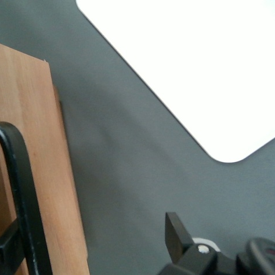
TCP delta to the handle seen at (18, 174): 36 millimetres to the left; 41 millimetres up; 40 millimetres back
